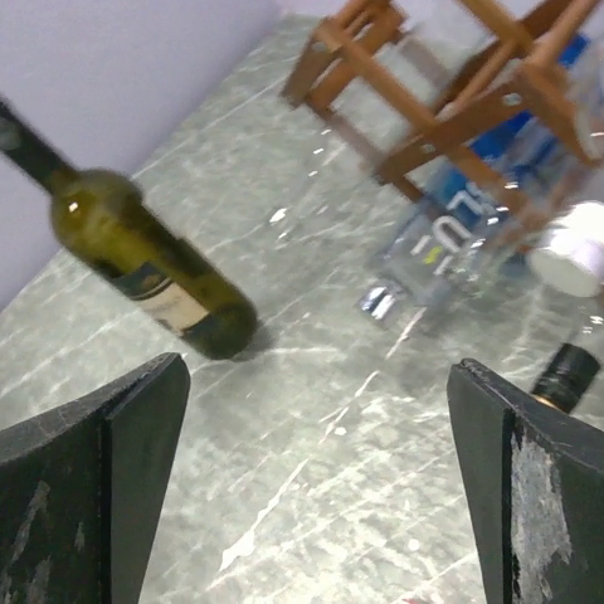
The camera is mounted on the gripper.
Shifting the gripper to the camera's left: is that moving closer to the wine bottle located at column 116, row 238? Yes.
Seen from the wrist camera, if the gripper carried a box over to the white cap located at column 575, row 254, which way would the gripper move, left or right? Right.
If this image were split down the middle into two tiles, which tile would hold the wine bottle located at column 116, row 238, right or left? Left.
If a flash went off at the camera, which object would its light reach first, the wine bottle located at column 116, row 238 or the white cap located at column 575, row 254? The white cap.
